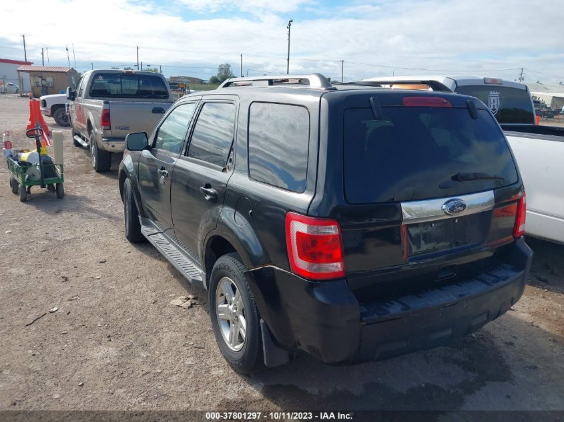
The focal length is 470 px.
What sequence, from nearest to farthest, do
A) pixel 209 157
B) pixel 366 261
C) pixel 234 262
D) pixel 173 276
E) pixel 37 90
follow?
1. pixel 366 261
2. pixel 234 262
3. pixel 209 157
4. pixel 173 276
5. pixel 37 90

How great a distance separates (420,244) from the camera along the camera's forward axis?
2.67 metres

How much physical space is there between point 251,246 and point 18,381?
1.86m

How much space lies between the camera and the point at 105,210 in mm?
7234

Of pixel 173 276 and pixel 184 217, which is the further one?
pixel 173 276

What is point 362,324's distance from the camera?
8.05ft

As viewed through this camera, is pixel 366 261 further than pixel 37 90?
No

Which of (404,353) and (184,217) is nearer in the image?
(404,353)

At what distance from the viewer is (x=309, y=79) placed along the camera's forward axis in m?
3.22

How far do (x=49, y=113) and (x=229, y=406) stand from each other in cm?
2029

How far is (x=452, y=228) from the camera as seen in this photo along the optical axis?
277 centimetres

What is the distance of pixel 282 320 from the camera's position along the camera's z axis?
104 inches

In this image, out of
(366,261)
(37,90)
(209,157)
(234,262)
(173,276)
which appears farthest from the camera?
(37,90)

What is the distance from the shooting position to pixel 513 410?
294cm

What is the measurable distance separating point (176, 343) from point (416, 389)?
1.79 m

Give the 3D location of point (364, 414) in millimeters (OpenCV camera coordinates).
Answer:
(503, 1247, 2873)

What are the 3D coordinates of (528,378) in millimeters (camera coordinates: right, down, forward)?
(1728, 1173, 3283)

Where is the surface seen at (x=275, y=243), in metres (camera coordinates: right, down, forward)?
(-0.03, 0.18, 2.61)

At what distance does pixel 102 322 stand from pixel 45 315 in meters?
0.53

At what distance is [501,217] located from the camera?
3049 mm

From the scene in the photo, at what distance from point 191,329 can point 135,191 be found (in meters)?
2.03

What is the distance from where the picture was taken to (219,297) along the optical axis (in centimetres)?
338

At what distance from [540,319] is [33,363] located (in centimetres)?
412
